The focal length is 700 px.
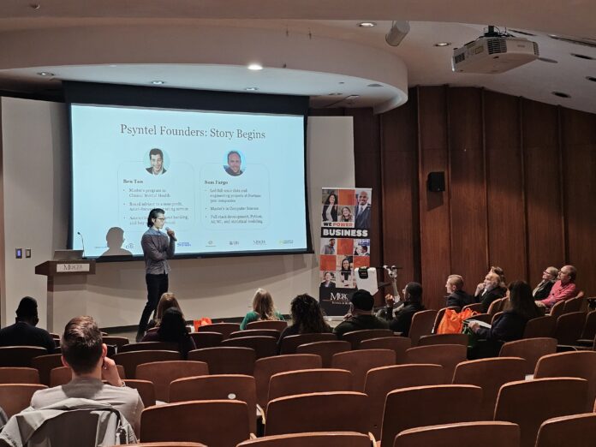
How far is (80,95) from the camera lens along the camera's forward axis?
949cm

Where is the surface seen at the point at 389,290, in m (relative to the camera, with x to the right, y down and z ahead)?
(1.63, 1.20, 12.52)

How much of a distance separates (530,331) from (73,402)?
4.29m

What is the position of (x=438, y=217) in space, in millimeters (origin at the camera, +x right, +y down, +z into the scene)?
(2462, -98, 12328)

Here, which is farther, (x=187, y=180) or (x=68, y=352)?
(x=187, y=180)

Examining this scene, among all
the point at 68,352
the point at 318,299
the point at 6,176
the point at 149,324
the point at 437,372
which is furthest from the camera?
the point at 318,299

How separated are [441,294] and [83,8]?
8.57 metres

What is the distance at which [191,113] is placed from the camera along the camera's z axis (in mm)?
10250

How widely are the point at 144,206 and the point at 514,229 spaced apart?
655 centimetres

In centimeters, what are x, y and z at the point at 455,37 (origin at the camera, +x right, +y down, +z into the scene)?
(214, -253, 952)

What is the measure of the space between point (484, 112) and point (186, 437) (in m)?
10.7

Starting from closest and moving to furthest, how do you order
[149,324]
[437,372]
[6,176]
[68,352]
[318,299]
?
1. [68,352]
2. [437,372]
3. [149,324]
4. [6,176]
5. [318,299]

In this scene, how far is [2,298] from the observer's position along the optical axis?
9.12 metres

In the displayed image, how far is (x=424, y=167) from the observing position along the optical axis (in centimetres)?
1233

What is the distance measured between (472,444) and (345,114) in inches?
404

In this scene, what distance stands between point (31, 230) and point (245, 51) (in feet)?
12.2

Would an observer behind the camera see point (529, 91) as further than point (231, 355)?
Yes

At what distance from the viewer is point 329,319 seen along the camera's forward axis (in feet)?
35.3

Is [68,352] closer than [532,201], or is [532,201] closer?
[68,352]

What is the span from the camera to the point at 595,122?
12.2 metres

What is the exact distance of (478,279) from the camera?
489 inches

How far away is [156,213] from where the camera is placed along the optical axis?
9344 mm

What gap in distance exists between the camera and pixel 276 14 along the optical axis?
5566 millimetres
